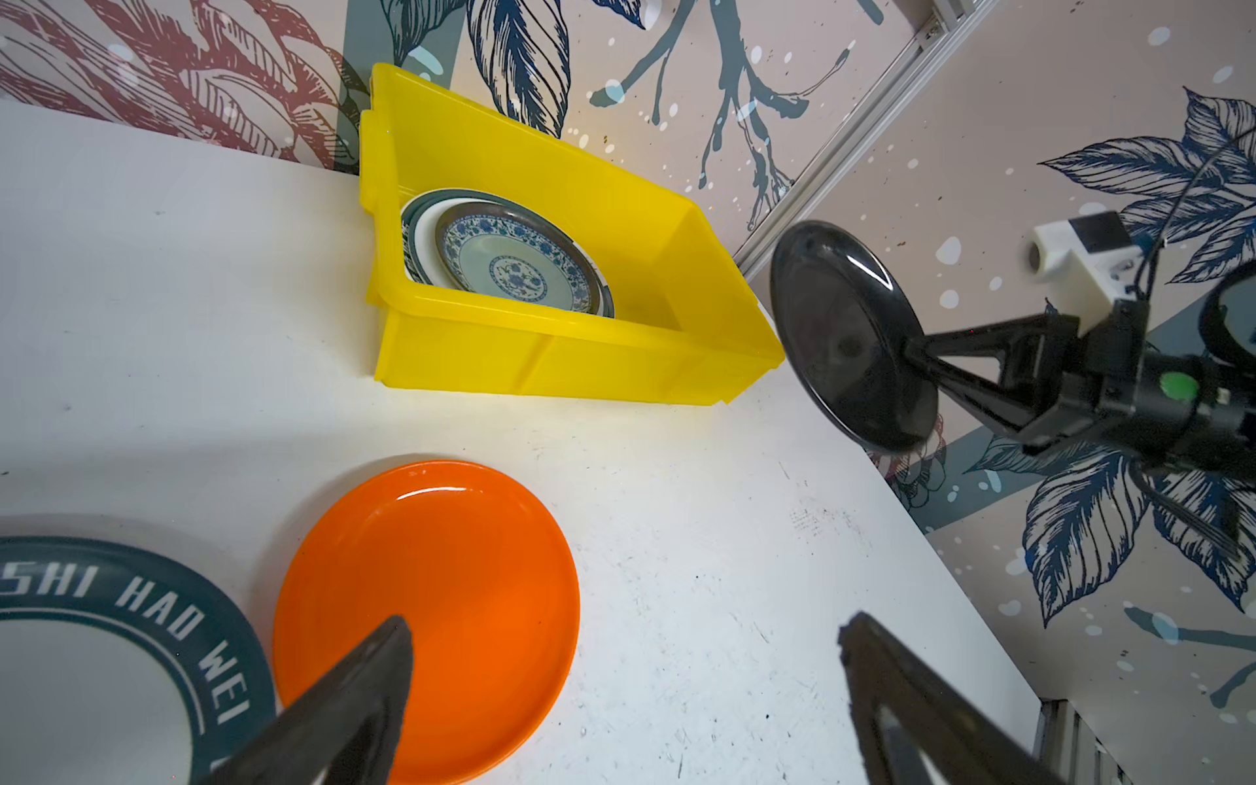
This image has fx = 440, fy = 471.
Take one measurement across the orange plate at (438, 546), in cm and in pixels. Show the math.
True size ≈ 15.0 cm
Edges: (313, 528), (552, 704)
Size in the image = √((552 - 313)² + (704 - 528)²) = 297 px
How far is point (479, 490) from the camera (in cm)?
28.1
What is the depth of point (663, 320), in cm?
54.0
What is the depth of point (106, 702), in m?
0.167
